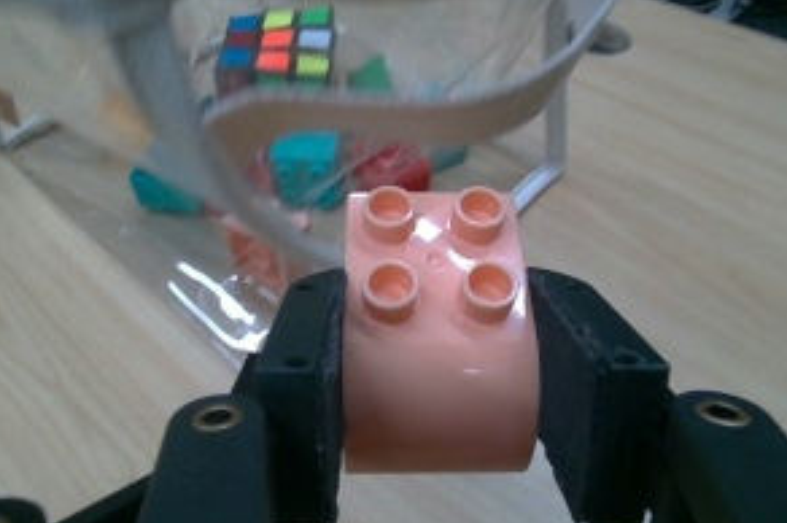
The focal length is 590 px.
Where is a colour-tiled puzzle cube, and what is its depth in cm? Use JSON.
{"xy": [278, 41], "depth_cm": 28.7}
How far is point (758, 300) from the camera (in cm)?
26.4
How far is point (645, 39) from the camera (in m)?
0.411
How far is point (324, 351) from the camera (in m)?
0.077
